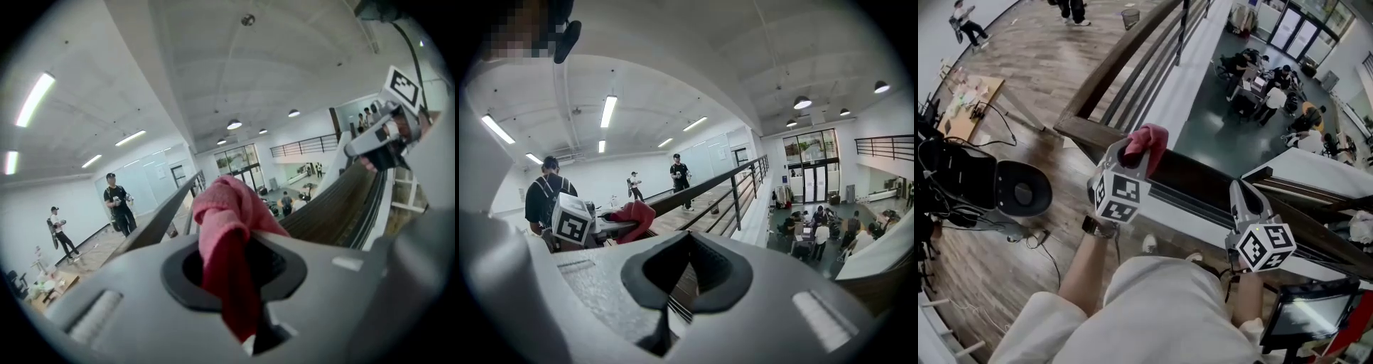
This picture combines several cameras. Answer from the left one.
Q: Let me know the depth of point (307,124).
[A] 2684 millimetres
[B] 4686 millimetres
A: [B] 4686 millimetres
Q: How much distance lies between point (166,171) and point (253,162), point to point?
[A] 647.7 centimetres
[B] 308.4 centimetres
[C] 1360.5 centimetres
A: [A] 647.7 centimetres
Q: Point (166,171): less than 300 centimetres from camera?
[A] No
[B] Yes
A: [A] No
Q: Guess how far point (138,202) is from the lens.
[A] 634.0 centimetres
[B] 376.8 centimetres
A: [B] 376.8 centimetres
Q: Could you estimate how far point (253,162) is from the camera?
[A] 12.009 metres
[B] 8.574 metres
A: [B] 8.574 metres
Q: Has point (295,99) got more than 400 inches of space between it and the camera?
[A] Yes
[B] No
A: [B] No
